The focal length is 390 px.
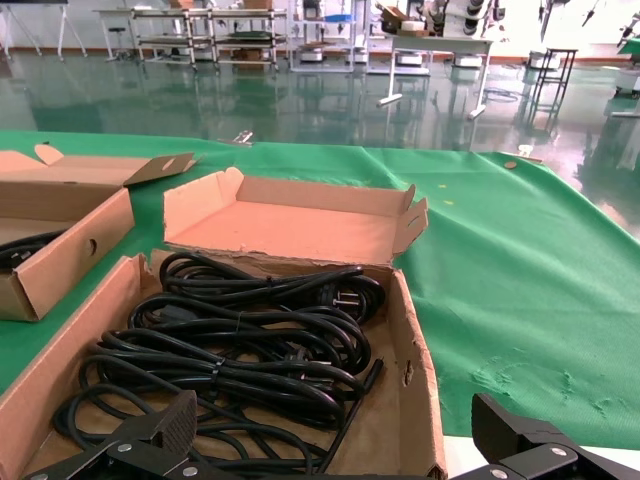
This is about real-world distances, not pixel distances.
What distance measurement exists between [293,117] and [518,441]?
338.3 centimetres

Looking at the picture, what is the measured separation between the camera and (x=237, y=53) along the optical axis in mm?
4833

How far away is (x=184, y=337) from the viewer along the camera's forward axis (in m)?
0.301

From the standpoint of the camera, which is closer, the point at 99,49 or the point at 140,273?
the point at 140,273

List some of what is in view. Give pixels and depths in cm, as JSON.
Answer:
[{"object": "box", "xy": [415, 401], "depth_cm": 23.0}]

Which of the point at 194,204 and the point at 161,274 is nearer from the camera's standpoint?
the point at 161,274

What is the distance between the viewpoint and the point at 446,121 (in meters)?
3.124

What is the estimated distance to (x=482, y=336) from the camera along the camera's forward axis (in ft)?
1.054

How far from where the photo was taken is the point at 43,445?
0.246 metres

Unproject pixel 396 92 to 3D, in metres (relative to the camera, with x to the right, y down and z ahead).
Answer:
(0.721, -1.444, 3.778)

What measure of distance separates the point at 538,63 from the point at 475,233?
446.3 cm

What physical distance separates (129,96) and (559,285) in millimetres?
4417

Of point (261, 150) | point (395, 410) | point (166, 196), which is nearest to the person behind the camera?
point (395, 410)

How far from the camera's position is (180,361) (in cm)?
26.6

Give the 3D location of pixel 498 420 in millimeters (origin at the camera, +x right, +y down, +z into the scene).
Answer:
(55, 56, 122)

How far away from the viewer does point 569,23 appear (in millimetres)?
3528

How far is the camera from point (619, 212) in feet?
6.162

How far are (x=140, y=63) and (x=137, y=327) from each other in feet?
19.045
